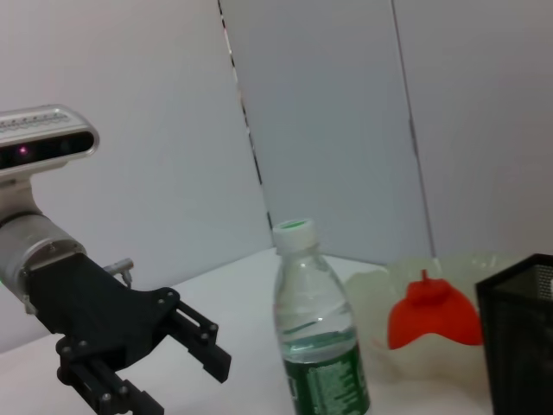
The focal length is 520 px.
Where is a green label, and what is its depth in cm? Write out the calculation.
Location: (325, 388)
Endpoints: (292, 394), (364, 379)
Apparent size = √((364 - 292)² + (394 - 379)²) = 74 px
Actual size ≈ 5.5 cm
Depth = focal length × actual size / apparent size = 520 × 5.5 / 74 = 38.6 cm
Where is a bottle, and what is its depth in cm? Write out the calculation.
Location: (314, 319)
Endpoints: (275, 328), (351, 313)
Apparent size = √((351 - 275)² + (328 - 313)²) = 77 px
Actual size ≈ 5.8 cm
Depth = focal length × actual size / apparent size = 520 × 5.8 / 77 = 39.2 cm
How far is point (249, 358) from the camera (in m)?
0.599
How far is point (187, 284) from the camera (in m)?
0.934
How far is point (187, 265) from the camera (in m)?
0.964
